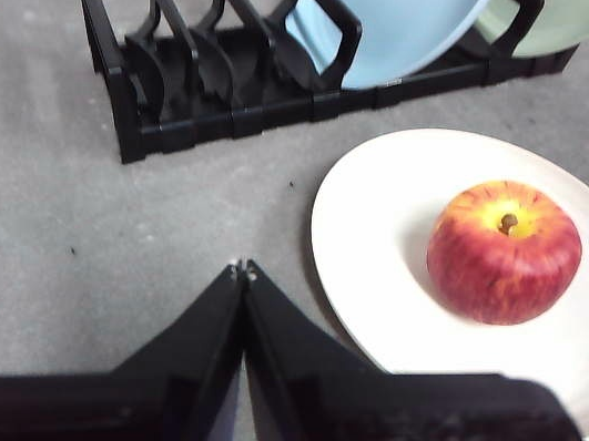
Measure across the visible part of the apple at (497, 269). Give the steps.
Real size ≈ 7.5 cm
Endpoints: (478, 320), (529, 186)
Apparent size = sqrt((529 - 478)^2 + (320 - 186)^2) = 143 px
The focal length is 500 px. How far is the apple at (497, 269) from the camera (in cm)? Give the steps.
Depth = focal length * real size / apparent size = 500 * 7.5 / 143 = 26.2 cm
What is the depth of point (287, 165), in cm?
35.6
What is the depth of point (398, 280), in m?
0.290
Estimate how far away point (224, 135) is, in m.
0.365
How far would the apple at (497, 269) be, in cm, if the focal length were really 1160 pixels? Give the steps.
Depth = focal length * real size / apparent size = 1160 * 7.5 / 143 = 60.8 cm
